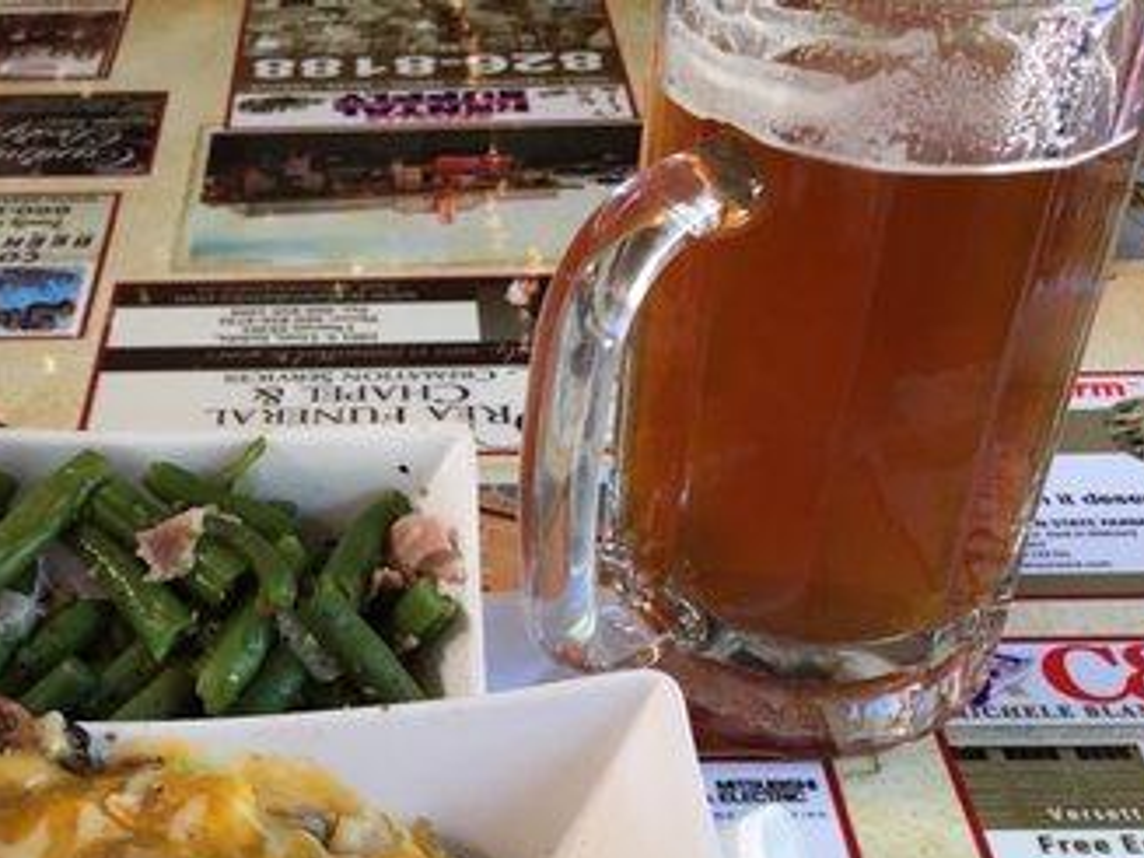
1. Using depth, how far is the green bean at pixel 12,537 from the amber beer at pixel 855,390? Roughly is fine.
~15cm
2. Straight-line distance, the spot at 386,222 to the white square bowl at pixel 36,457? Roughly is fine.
~18cm
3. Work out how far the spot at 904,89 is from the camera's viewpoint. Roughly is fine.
~40cm
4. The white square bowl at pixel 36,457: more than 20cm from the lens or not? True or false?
true
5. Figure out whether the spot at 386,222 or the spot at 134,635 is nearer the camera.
the spot at 134,635
